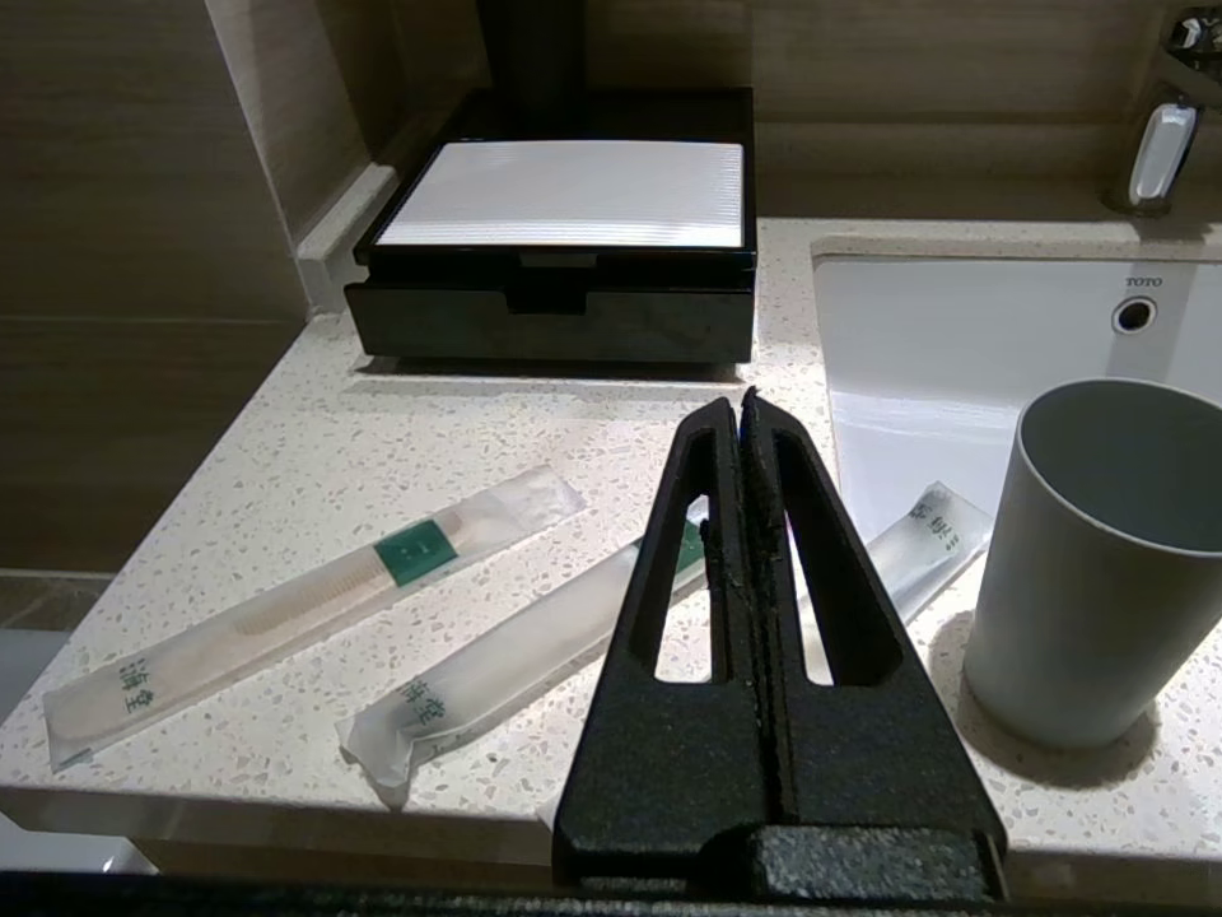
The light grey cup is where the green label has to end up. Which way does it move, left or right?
Right.
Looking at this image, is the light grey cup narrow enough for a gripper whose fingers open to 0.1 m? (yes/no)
Yes.
